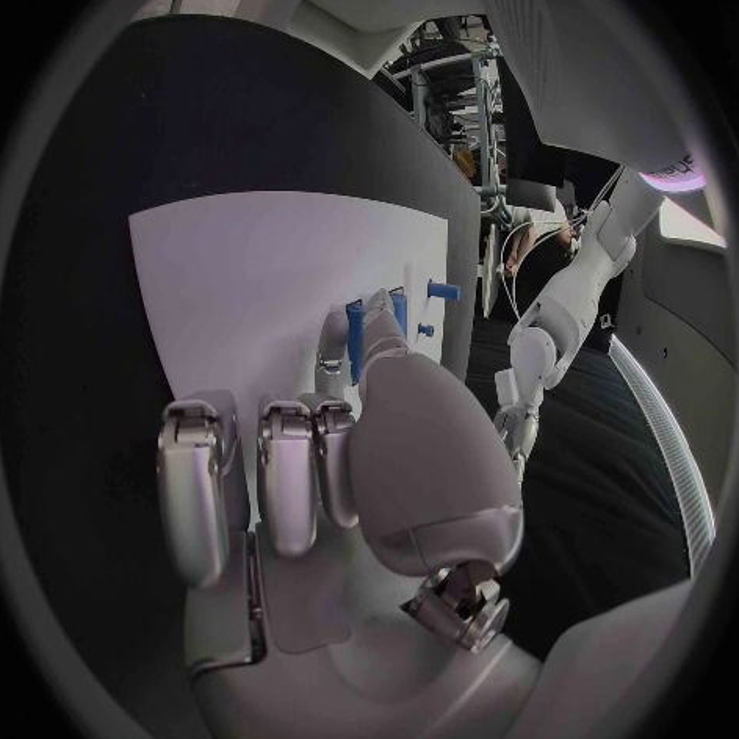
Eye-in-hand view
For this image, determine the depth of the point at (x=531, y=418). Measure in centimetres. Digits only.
31.5
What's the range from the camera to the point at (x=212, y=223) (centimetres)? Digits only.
7.4
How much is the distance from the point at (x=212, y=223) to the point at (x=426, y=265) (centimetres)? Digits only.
25.1
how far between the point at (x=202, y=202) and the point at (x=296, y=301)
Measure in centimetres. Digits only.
7.1
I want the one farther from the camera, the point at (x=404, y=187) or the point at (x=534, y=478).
point at (x=534, y=478)
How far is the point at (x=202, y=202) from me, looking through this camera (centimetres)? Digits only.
6.8
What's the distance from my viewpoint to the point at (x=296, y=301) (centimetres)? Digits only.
12.4
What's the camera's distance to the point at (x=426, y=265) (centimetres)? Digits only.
26.6
